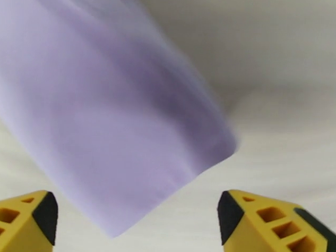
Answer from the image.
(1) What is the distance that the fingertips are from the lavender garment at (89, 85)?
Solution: 0.122m
